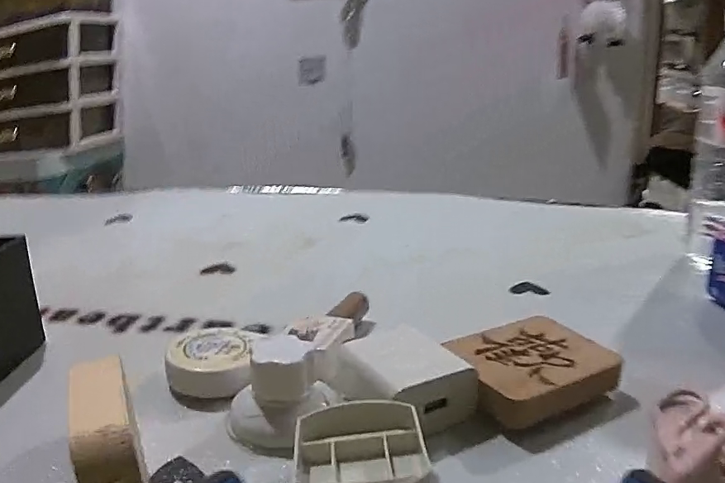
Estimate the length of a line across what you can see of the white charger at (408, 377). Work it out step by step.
Physical size ≈ 6.5 cm
Edge pixels: (341, 347), (476, 407)
Size in the image = √((476 − 341)² + (407 − 347)²) = 148 px
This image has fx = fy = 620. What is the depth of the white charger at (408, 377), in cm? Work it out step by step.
Depth = focal length × physical size ÷ size in the image = 620 × 6.5 ÷ 148 = 27.2 cm
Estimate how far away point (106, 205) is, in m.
0.627
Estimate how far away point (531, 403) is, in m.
0.252
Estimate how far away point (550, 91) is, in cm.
110.4
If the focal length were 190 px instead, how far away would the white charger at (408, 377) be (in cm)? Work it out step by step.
Depth = focal length × physical size ÷ size in the image = 190 × 6.5 ÷ 148 = 8.3 cm
